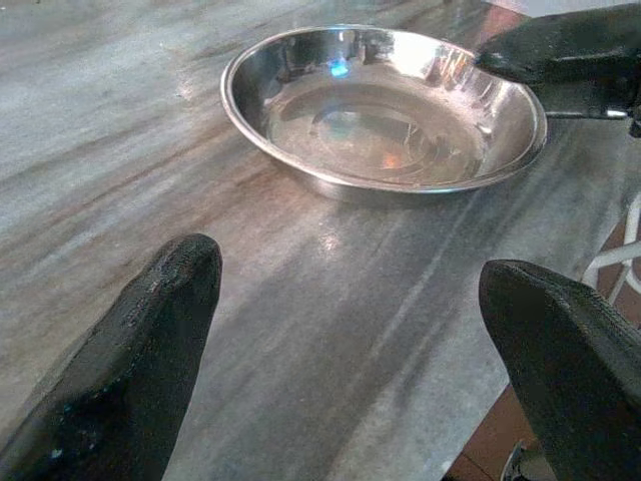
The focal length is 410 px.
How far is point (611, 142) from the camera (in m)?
0.217
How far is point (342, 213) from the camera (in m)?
0.170
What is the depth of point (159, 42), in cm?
25.6
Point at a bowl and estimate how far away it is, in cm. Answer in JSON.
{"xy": [386, 109], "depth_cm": 22.4}
